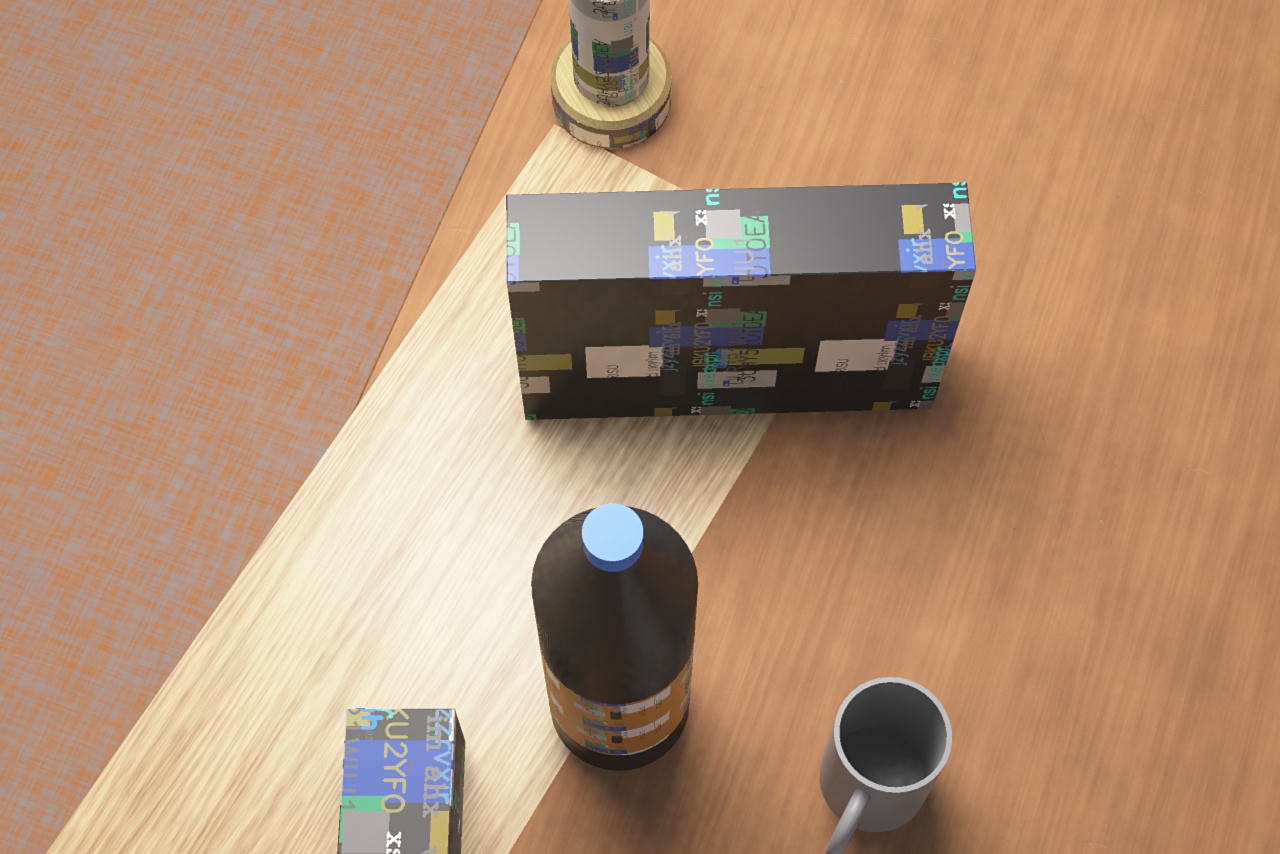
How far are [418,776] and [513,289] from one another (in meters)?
0.289

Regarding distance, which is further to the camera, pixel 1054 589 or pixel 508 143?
pixel 508 143

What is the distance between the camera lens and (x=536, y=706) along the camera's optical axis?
1292 millimetres

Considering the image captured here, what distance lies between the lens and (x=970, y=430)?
4.481ft

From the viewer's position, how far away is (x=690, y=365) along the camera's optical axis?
1.296m

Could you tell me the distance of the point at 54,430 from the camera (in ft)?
7.623

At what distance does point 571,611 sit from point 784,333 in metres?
0.285

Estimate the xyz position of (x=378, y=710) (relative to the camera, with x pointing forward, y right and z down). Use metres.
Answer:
(1.210, -0.154, 0.167)

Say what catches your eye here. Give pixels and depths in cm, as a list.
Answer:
- box [736, 298]: 121.1 cm

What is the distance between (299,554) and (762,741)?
322 millimetres

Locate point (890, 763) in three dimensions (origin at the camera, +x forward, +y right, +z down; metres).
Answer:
(1.274, 0.155, 0.209)

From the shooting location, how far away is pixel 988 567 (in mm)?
1328

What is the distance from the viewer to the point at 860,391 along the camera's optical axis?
1.341 m

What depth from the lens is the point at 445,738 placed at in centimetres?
120.4

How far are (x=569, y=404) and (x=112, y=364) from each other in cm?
115.5

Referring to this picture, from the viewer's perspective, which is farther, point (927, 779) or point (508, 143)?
point (508, 143)

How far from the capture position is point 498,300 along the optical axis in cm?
140.4

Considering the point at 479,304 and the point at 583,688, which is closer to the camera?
the point at 583,688
